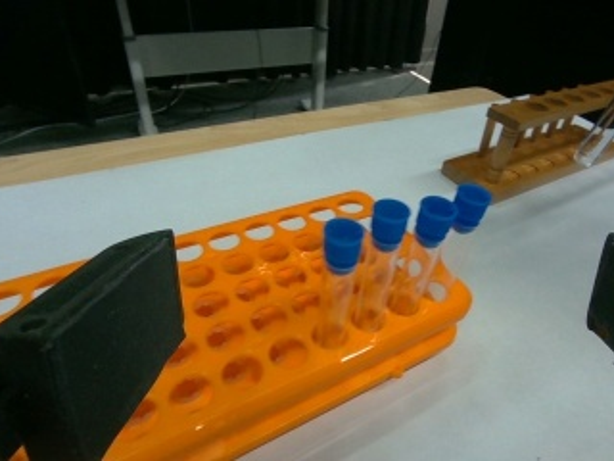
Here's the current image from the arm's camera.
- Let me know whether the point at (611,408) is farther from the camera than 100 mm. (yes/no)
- yes
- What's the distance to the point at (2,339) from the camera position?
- Roughly 58 mm from the viewpoint.
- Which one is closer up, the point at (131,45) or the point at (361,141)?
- The point at (361,141) is closer to the camera.
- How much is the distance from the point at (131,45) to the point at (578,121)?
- My estimate is 1479 mm.
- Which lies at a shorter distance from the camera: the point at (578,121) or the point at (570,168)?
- The point at (570,168).
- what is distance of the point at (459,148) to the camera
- It's roughly 471 mm from the lens.
